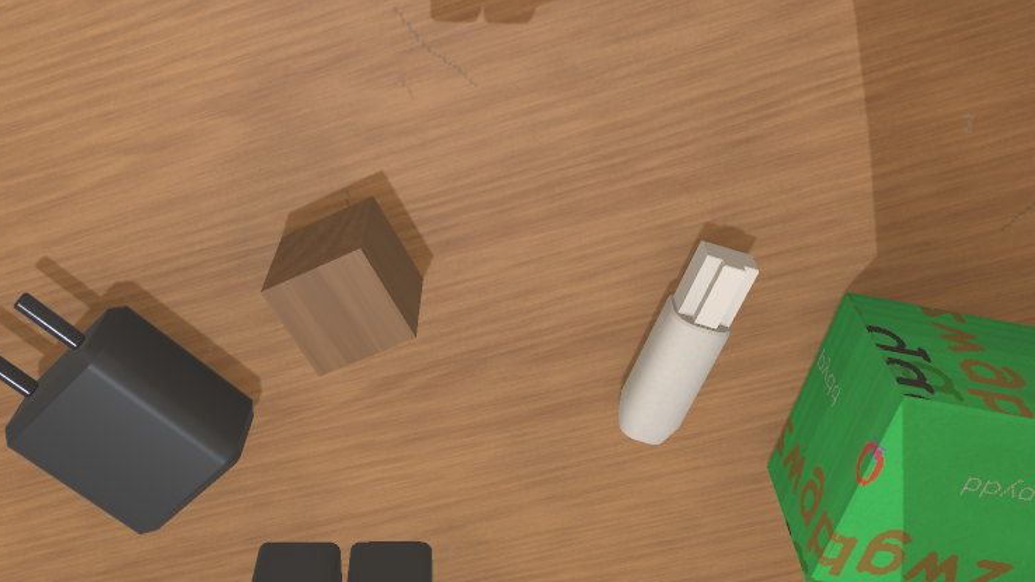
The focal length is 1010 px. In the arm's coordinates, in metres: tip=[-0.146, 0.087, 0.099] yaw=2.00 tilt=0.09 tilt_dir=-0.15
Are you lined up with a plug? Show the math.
Plug: pixel (685, 342)
Where the gripper would land: (418, 149)
Error right in the picture ≈ 0.057 m
Error up in the picture ≈ -0.037 m
Picture right, in the arm's axes = (cos(yaw), sin(yaw)) = (cos(2.00), sin(2.00)) = (-0.416, 0.909)
Picture up, in the arm's axes = (-sin(yaw), cos(yaw)) = (-0.909, -0.416)
Move = error right * picture right + error up * picture up = 0.057 * (-0.416, 0.909) + (-0.037) * (-0.909, -0.416) = (0.010, 0.067) m
Target = tip + move = (-0.146, 0.087) + (0.010, 0.067) = (-0.136, 0.154) m
Distance to move = sqrt(0.010^2 + 0.067^2) = 0.068 m
Lined up (within 0.02 m)? 0.068 >= 0.02, so no
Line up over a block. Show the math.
Block: pixel (345, 288)
Where the gripper would land: (418, 149)
Error right in the picture ≈ -0.013 m
Error up in the picture ≈ -0.019 m
Picture right, in the arm's axes = (cos(yaw), sin(yaw)) = (cos(2.00), sin(2.00)) = (-0.416, 0.909)
Picture up, in the arm's axes = (-sin(yaw), cos(yaw)) = (-0.909, -0.416)
Move = error right * picture right + error up * picture up = -0.013 * (-0.416, 0.909) + (-0.019) * (-0.909, -0.416) = (0.023, -0.004) m
Target = tip + move = (-0.146, 0.087) + (0.023, -0.004) = (-0.123, 0.083) m
Distance to move = sqrt(0.023^2 + (-0.004)^2) = 0.023 m
Already lined up (within 0.02 m)? 0.023 >= 0.02, so no
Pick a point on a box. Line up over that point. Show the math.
Box: pixel (912, 449)
Where the gripper would land: (418, 149)
Error right in the picture ≈ 0.097 m
Error up in the picture ≈ -0.043 m
Picture right, in the arm's axes = (cos(yaw), sin(yaw)) = (cos(2.00), sin(2.00)) = (-0.416, 0.909)
Picture up, in the arm's axes = (-sin(yaw), cos(yaw)) = (-0.909, -0.416)
Move = error right * picture right + error up * picture up = 0.097 * (-0.416, 0.909) + (-0.043) * (-0.909, -0.416) = (-0.001, 0.106) m
Target = tip + move = (-0.146, 0.087) + (-0.001, 0.106) = (-0.147, 0.193) m
Distance to move = sqrt((-0.001)^2 + 0.106^2) = 0.106 m
Already lined up (within 0.02 m)? 0.106 >= 0.02, so no
